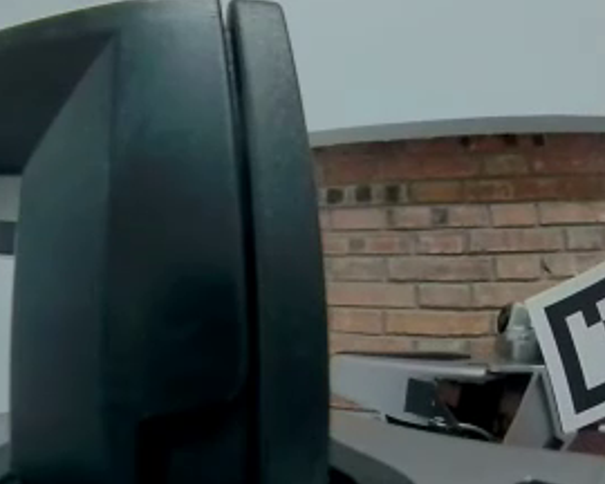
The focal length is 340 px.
**Question:** How far away from the viewer does the surface at [411, 50] sit? [cm]
**Answer:** 72.3 cm.

**Question:** What's the distance to the surface at [140, 236] from the camera position? [cm]
**Answer:** 5.8 cm.

**Question:** Where along the depth axis is the surface at [361, 97], counting from the camera? [cm]
**Answer:** 72.7 cm.

